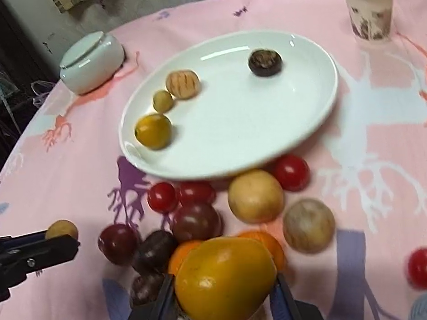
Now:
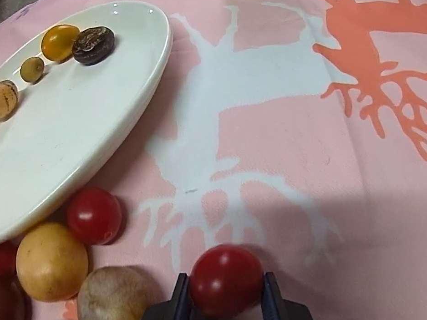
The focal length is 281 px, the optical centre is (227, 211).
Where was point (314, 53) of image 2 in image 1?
[420, 97]
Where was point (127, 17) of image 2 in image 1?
[296, 49]
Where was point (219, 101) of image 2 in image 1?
[365, 119]
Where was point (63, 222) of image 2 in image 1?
[271, 172]
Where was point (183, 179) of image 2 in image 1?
[346, 160]
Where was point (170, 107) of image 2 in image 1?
[334, 117]
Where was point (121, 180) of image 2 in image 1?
[304, 155]
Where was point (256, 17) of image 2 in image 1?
[382, 64]
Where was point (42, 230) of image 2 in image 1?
[260, 173]
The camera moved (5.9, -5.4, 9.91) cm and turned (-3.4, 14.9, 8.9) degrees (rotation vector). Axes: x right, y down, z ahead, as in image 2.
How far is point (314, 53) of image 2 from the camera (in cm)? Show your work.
In image 1: (420, 97)
Lens distortion: too large to triangulate
Estimated depth ≈ 16.4 cm
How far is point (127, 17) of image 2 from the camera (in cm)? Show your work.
In image 1: (296, 49)
Lens distortion: too large to triangulate
Estimated depth ≈ 19.9 cm
